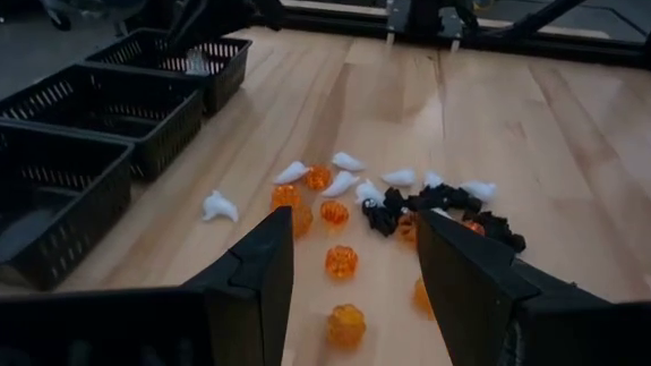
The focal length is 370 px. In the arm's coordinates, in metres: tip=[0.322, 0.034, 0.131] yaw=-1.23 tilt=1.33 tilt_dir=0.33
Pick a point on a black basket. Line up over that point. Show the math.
Black basket: at (51, 173)
Where the gripper would land: below the image
Error right in the image ≈ -0.244 m
Error up in the image ≈ 0.164 m
Image right, in the arm's axes = (cos(yaw), sin(yaw)) = (cos(-1.23), sin(-1.23)) = (0.334, -0.942)
Image up, in the arm's axes = (-sin(yaw), cos(yaw)) = (0.942, 0.334)
Move = error right · image right + error up · image up = -0.244 · (0.334, -0.942) + 0.164 · (0.942, 0.334) = (0.073, 0.285) m
New position = tip + move = (0.322, 0.034) + (0.073, 0.285) = (0.395, 0.319) m
Length of the move = √(0.073² + 0.285²) = 0.294 m
Lined up before the move (within 0.02 m)? 0.294 ≥ 0.02, so no
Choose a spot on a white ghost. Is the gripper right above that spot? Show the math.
White ghost: at (345, 179)
Where the gripper would land: below the image
Error right in the image ≈ -0.001 m
Error up in the image ≈ 0.174 m
Image right, in the arm's axes = (cos(yaw), sin(yaw)) = (cos(-1.23), sin(-1.23)) = (0.334, -0.942)
Image up, in the arm's axes = (-sin(yaw), cos(yaw)) = (0.942, 0.334)
Move = error right · image right + error up · image up = -0.001 · (0.334, -0.942) + 0.174 · (0.942, 0.334) = (0.164, 0.059) m
New position = tip + move = (0.322, 0.034) + (0.164, 0.059) = (0.486, 0.093) m
Length of the move = √(0.164² + 0.059²) = 0.174 m
Lined up (within 0.02 m)? 0.174 ≥ 0.02, so no
